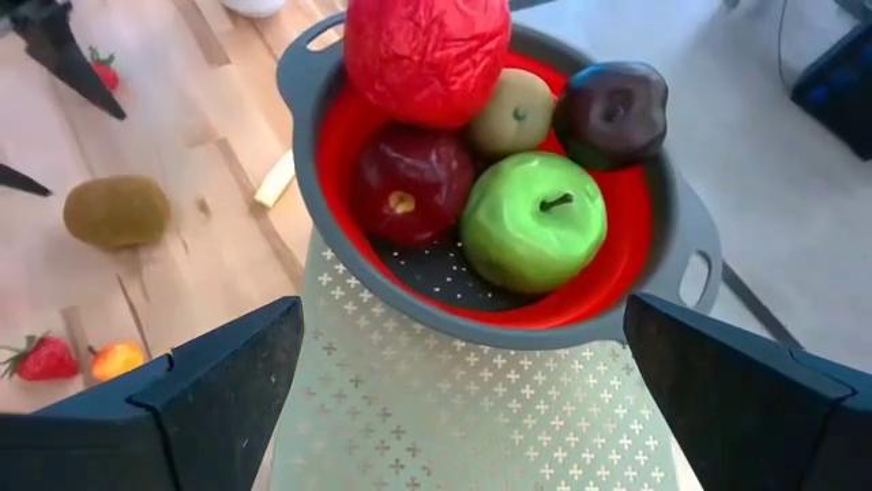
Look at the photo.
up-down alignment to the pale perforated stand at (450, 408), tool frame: 11 cm down
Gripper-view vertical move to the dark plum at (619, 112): Up
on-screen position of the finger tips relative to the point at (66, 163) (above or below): Below
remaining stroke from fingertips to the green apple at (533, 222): 11 cm
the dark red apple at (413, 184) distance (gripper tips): 12 cm
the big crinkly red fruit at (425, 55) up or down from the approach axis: Up
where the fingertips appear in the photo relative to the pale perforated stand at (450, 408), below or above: Above
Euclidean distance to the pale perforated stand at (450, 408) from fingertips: 15 cm
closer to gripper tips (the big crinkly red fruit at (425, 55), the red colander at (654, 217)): The big crinkly red fruit
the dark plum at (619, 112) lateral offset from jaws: 8 cm to the right
